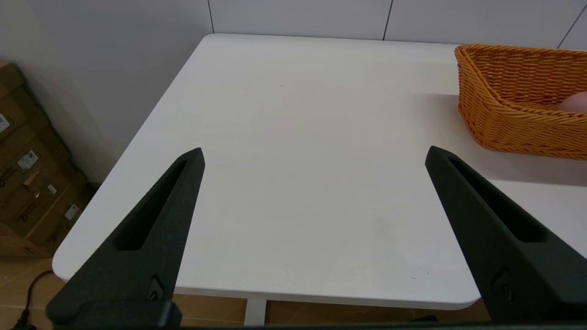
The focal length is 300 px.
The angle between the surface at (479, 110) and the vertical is 23 deg.
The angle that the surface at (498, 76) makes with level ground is 82 deg.
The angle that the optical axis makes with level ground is 45 deg.
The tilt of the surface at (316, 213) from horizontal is 0 deg.
